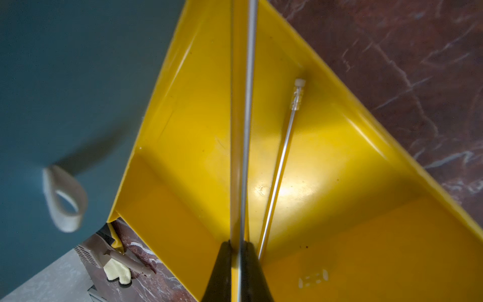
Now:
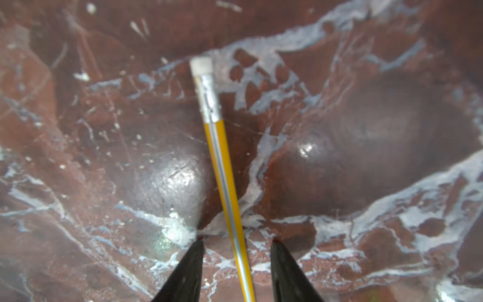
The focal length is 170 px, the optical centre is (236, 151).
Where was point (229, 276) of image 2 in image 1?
out of view
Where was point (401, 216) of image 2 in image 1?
out of view
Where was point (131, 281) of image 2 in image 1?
out of view
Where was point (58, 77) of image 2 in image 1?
out of view
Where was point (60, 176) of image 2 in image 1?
out of view
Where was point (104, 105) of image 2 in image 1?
out of view
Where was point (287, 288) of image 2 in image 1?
on the gripper
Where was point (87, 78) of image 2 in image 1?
out of view
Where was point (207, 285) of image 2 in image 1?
out of view
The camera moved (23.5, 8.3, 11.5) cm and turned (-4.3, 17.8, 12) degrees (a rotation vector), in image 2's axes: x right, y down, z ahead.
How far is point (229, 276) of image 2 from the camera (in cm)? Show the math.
Match in image 1: out of view, so can't triangulate
Depth by eye: about 10.8 cm
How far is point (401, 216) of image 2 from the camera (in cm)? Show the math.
Match in image 1: out of view, so can't triangulate
Depth by eye: about 8.3 cm
